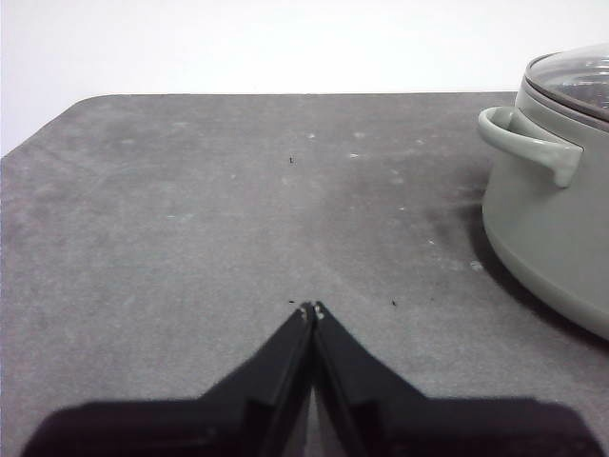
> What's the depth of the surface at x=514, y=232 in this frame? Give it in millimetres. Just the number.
300
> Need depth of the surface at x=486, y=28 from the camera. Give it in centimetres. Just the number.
73.3
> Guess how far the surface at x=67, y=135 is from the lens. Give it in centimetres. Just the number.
58.8
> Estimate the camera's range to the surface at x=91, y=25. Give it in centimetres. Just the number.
68.9
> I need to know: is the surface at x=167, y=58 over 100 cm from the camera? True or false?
false
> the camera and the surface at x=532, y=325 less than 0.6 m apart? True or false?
true
